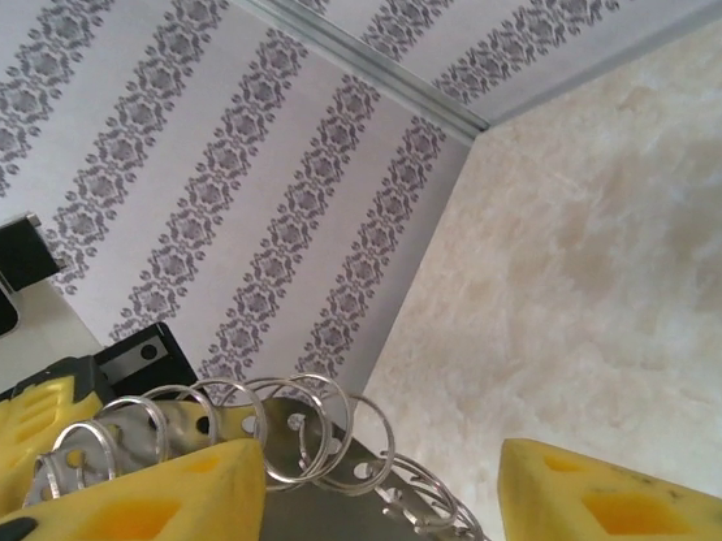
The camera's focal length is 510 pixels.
Given point (113, 527) and point (539, 265), return the one closer to the camera.
point (113, 527)
Can you tell me which is farther away, point (549, 483) or point (94, 401)?
point (94, 401)
Of point (21, 73) and point (43, 484), which is a longer way from the camera?
point (21, 73)
How much is the distance from point (43, 484) to point (113, 527) in centimetres?
6.1
What's the camera depth reading for point (388, 252) in centimetres?
86.0
